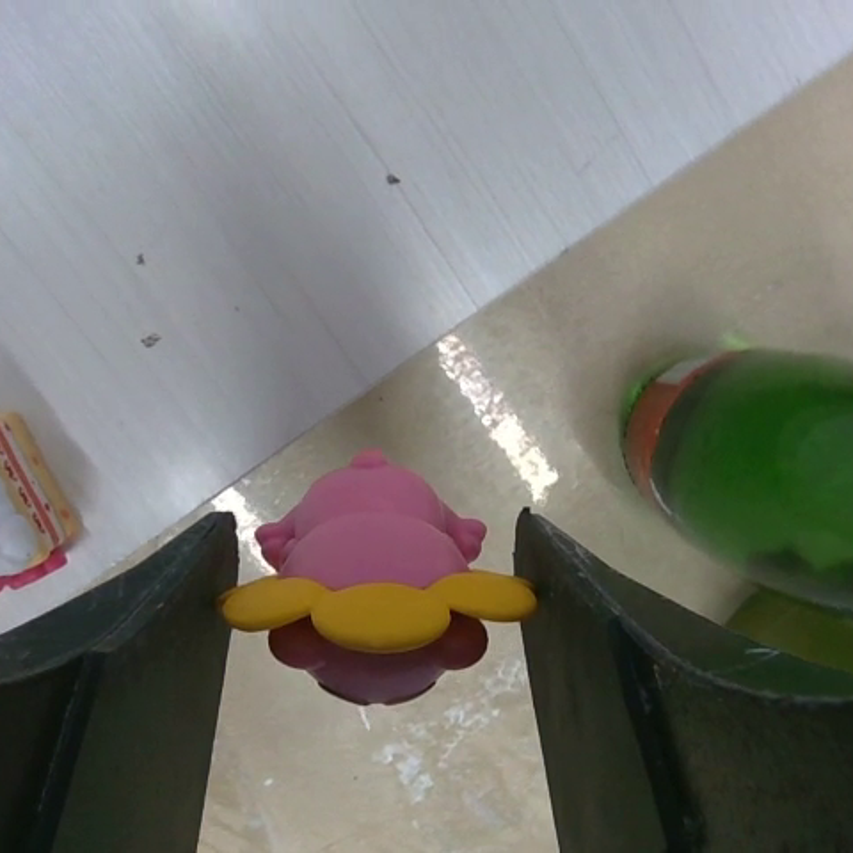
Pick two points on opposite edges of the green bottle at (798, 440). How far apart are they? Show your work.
Real span: about 6.2 cm
Endpoints: (768, 585), (817, 355)
Span in the image = sqrt((817 - 768)^2 + (585 - 355)^2) = 235 px
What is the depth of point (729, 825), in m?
0.06
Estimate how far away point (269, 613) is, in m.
0.12
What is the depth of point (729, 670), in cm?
6.5
